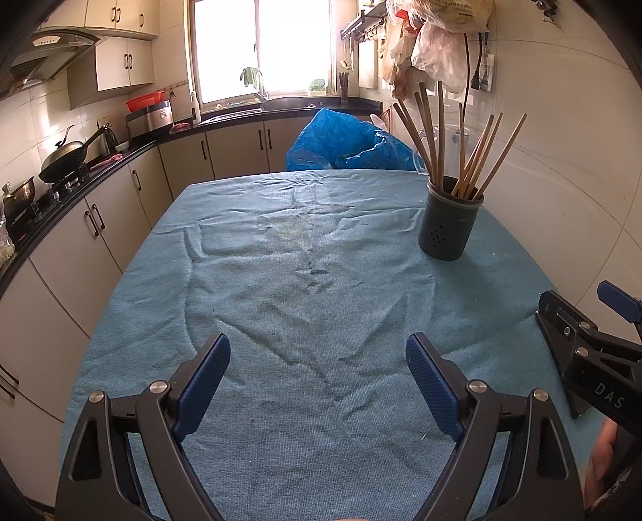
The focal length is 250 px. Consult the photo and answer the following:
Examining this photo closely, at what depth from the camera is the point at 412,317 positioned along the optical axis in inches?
9.95

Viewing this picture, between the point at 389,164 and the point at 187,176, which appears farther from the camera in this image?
the point at 187,176

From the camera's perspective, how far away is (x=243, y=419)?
17.3 centimetres

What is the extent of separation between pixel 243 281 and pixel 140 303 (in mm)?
152

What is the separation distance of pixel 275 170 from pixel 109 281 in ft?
3.797

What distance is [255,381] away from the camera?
0.662 feet

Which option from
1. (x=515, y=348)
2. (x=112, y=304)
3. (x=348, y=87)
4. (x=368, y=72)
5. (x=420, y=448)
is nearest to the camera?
(x=420, y=448)

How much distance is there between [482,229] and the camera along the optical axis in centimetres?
38.8

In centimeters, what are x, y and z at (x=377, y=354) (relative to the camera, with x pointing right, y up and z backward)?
(5.6, -8.2, -22.2)

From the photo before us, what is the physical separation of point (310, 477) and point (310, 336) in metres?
0.136

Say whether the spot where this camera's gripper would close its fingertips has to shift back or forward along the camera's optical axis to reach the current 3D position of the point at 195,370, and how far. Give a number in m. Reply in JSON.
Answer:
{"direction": "back", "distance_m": 0.051}

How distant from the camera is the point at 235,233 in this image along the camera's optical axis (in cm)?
38.1

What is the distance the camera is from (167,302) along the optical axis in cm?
26.9

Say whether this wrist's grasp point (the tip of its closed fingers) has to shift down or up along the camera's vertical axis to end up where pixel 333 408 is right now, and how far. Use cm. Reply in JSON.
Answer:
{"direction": "down", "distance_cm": 8.3}

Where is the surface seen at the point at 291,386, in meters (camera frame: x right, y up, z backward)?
(-0.024, -0.105, -0.199)

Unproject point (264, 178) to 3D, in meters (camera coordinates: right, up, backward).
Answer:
(-0.129, 0.212, -0.548)

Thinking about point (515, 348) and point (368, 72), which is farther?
point (368, 72)

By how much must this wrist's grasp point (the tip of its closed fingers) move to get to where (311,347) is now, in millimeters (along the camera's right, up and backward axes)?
(-7, -42, -100)

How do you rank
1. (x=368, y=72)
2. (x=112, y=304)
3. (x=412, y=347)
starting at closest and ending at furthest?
(x=412, y=347) → (x=112, y=304) → (x=368, y=72)

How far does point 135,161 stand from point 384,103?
1.466 m

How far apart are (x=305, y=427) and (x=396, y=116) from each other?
53.18 inches

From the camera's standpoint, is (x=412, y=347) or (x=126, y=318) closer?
(x=412, y=347)

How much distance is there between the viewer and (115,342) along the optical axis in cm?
21.6

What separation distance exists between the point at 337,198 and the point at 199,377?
0.431 meters

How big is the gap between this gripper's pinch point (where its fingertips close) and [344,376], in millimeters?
101

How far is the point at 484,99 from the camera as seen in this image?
1.467 ft

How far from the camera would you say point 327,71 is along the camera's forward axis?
1.514 metres
